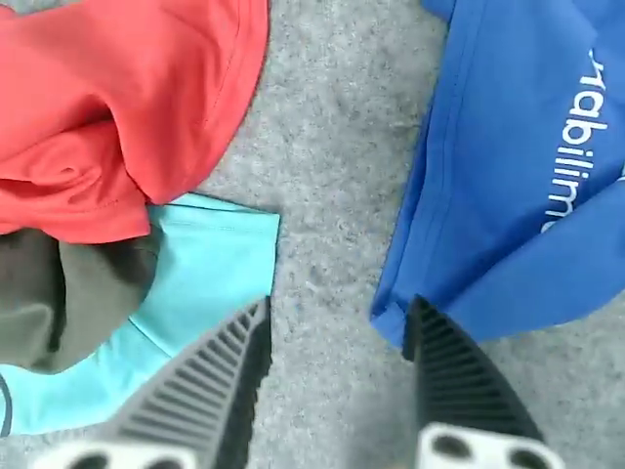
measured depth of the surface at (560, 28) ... 0.24 metres
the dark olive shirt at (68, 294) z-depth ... 0.23 metres
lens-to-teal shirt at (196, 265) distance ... 0.26 metres
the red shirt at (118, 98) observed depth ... 0.18 metres
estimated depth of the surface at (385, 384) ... 0.26 metres
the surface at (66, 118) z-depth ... 0.18 metres
